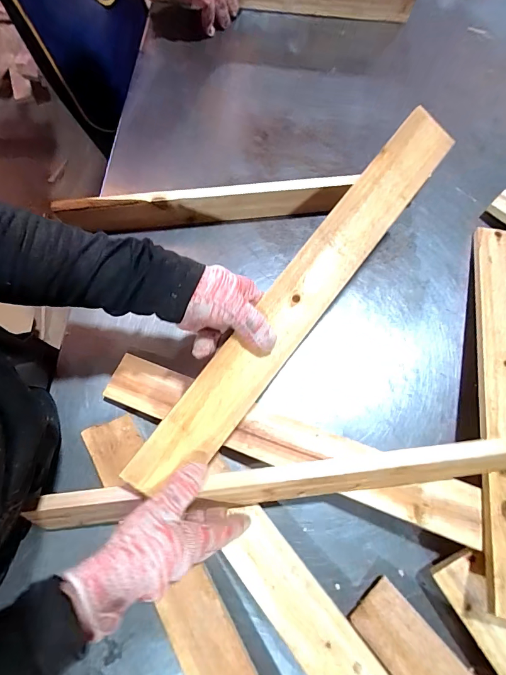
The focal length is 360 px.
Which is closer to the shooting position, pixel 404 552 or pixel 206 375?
pixel 206 375

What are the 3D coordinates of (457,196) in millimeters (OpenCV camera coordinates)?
(314, -216, 558)

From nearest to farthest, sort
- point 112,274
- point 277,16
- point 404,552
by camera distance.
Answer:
point 112,274 < point 404,552 < point 277,16

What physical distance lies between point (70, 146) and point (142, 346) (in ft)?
4.594

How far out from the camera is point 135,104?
65.0 cm

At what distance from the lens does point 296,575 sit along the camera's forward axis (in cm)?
37.8

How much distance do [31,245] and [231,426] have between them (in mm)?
234

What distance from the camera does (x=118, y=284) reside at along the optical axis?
325mm

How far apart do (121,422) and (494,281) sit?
0.525 meters

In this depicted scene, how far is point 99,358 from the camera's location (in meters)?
0.488

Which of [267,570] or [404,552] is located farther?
[404,552]

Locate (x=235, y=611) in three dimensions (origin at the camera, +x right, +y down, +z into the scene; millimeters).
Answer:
(-19, 301, 400)

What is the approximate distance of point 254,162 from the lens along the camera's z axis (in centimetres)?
58.2

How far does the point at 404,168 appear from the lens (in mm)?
390

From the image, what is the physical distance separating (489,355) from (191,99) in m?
0.622

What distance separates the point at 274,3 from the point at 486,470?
0.813 m

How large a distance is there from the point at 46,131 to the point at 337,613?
72.56 inches

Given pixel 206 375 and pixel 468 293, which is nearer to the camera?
pixel 206 375

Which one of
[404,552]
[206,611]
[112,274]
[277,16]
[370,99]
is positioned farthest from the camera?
[277,16]

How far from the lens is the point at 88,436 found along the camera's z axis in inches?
17.10

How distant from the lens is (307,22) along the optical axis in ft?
2.190

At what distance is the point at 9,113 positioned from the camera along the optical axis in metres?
1.509

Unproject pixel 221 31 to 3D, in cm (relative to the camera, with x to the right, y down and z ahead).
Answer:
(-5.8, -55.4, 66.0)
